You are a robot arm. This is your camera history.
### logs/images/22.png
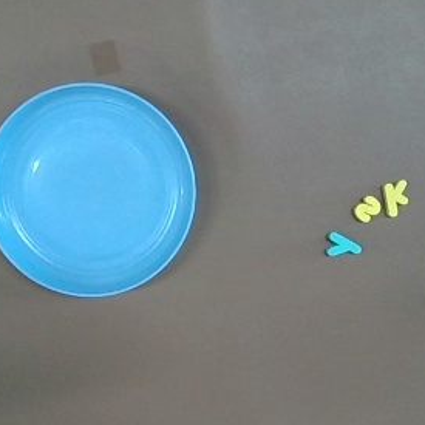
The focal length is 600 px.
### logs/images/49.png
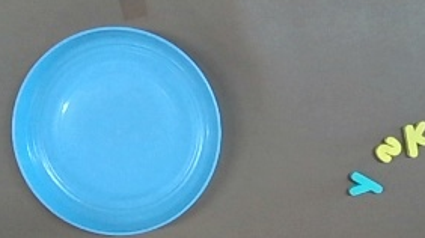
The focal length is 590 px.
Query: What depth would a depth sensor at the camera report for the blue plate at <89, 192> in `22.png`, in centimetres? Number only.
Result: 57.2
